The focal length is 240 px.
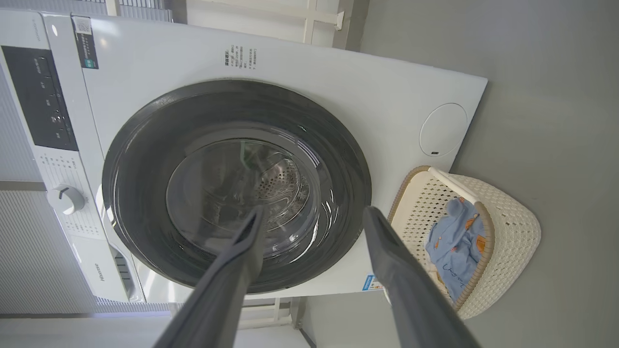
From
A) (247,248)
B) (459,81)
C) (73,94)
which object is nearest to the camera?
(247,248)

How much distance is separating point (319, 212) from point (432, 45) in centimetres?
55.0

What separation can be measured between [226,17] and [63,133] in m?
0.960

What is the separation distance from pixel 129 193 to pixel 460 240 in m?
0.569

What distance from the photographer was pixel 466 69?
52.5 centimetres

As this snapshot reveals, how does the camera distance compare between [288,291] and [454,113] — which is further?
[288,291]

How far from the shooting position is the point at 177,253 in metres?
0.472

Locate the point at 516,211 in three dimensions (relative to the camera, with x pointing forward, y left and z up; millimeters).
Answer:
(356, -318, -61)

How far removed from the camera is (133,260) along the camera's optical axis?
0.486 metres

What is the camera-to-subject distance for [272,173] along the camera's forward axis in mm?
502

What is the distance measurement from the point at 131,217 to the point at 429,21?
2.782 ft

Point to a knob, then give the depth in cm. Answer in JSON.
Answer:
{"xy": [65, 199], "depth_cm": 39.5}

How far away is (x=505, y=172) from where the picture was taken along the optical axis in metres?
0.431

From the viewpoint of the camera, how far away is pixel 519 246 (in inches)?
13.07

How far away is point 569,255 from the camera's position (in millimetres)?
329

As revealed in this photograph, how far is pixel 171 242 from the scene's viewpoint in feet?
1.521

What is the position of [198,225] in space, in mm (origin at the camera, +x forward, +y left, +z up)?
(503, 232, -113)

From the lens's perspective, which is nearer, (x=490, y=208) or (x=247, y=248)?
(x=247, y=248)
